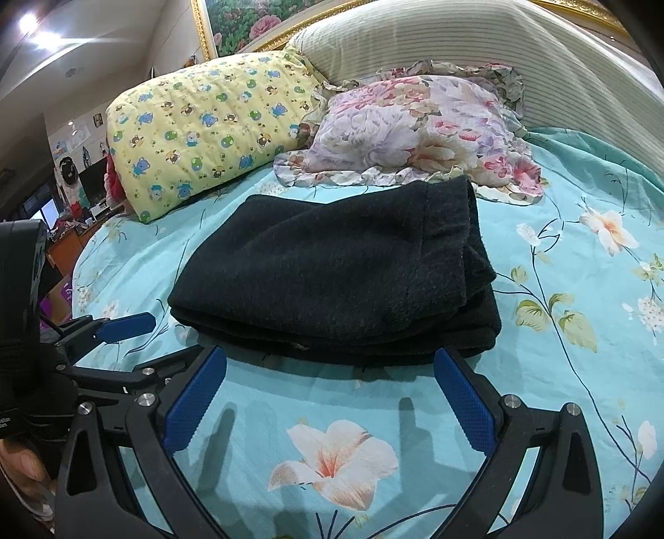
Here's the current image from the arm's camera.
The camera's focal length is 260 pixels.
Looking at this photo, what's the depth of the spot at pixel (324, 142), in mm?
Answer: I'd estimate 428 mm.
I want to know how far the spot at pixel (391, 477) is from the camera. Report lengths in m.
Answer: It's about 0.10 m away.
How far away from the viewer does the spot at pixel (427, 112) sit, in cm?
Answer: It's roughly 33 cm from the lens.
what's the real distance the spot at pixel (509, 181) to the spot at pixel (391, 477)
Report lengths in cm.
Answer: ~38 cm
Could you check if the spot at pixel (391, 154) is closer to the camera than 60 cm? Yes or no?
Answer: yes
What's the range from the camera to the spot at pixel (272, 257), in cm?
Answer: Looks like 18 cm.
